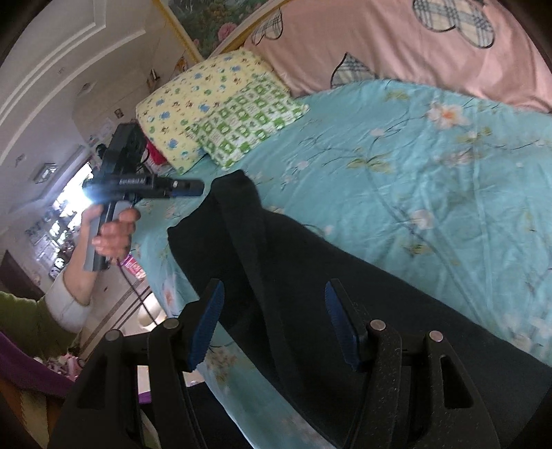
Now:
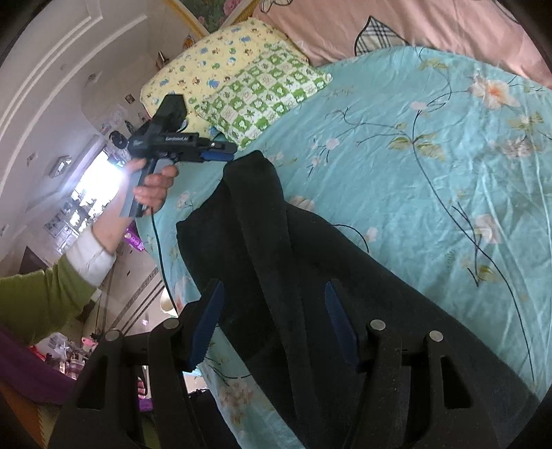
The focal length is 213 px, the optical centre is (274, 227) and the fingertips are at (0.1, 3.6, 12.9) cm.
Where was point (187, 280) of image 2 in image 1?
[177, 276]
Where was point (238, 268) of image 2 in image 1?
[223, 259]
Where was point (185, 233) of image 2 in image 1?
[175, 237]
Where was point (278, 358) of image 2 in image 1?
[255, 321]
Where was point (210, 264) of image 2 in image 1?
[199, 260]
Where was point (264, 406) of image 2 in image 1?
[244, 367]
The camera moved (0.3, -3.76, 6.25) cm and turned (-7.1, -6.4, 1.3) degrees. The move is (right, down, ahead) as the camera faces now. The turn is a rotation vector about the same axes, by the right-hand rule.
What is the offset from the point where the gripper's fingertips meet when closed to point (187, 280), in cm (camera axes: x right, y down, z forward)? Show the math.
Same point in image 1: (177, 276)
Lens distortion: small
Without the rotation = (177, 276) rotated by (7.1, 6.4, -1.3) degrees = (207, 249)
Disparity in y = 249 - 280 = -31 px
Pixels from centre = 249 - 227 = 22 px
Depth = (focal length * move down - pixels from centre * move ahead) / disparity = (213 * (-3.76) - 22 * 6.25) / (-31) = (-800.88 - 137.5) / (-31) = -938.38 / (-31) = 30.3 cm
Right of the camera: about -13.5 cm
Down from the camera: about 8.2 cm
From the fingertips = (right, down, depth) - fingertips = (-13.5, 8.2, 30.3) - (0.1, 3.6, 12.9) = (-13.6, 4.6, 17.4) cm
Is that point where the fingertips would close? no
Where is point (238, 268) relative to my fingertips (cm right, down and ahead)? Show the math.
Same point in image 1: (223, 259)
Lens distortion: small
Without the rotation = (223, 259) rotated by (7.1, 6.4, -1.3) degrees = (248, 233)
Disparity in y = 233 - 268 = -35 px
Pixels from centre = 233 - 227 = 6 px
Depth = (focal length * move down - pixels from centre * move ahead) / disparity = (213 * (-3.76) - 6 * 6.25) / (-35) = (-800.88 - 37.5) / (-35) = -838.38 / (-35) = 24.0 cm
Right of the camera = (x - centre x) * depth / focal length = (238 - 274) * 24.0 / 213 = -4.1 cm
Down from the camera = (y - centre y) * depth / focal length = (268 - 227) * 24.0 / 213 = 4.6 cm
From the fingertips = (right, down, depth) - fingertips = (-4.1, 4.6, 24.0) - (0.1, 3.6, 12.9) = (-4.2, 1.0, 11.1) cm
Is that point where the fingertips would close? no
